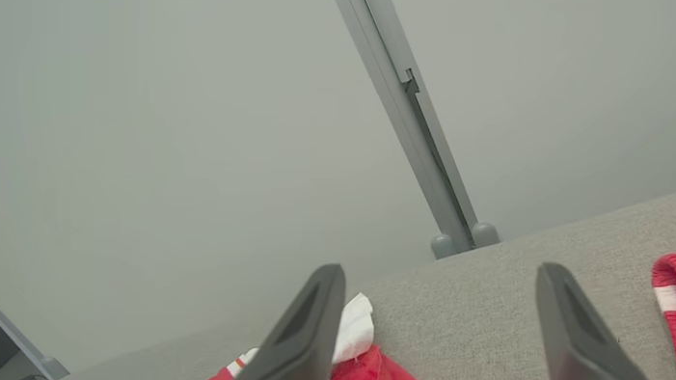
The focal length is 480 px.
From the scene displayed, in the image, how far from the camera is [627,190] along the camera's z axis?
619 mm

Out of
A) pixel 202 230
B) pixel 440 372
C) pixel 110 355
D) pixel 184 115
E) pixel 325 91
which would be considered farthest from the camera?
pixel 110 355

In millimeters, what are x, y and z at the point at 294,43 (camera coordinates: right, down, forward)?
(-56, -199, 696)

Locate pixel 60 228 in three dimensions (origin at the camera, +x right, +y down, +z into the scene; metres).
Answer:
(-0.497, 0.073, 0.964)

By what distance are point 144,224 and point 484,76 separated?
0.633m

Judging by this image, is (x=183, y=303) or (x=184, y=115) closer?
(x=184, y=115)

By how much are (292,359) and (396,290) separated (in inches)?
13.57

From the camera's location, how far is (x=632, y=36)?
21.49 inches

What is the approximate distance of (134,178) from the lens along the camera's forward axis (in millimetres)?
869

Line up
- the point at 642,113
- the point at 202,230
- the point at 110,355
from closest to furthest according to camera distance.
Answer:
the point at 642,113 < the point at 202,230 < the point at 110,355

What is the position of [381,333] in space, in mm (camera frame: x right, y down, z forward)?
(32, 109, 353)

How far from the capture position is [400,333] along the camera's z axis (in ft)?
1.116

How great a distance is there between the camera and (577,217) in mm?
657

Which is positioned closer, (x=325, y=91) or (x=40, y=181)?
(x=325, y=91)

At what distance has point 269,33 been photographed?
27.62 inches

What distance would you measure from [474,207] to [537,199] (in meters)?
0.096

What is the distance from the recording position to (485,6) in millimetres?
594

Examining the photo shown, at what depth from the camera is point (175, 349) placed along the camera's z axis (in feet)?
1.774

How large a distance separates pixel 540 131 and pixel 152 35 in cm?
56.5

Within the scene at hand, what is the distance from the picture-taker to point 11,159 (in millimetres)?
927

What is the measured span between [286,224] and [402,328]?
492 millimetres

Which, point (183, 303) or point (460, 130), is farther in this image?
point (183, 303)

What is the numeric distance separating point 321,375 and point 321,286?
0.018 m
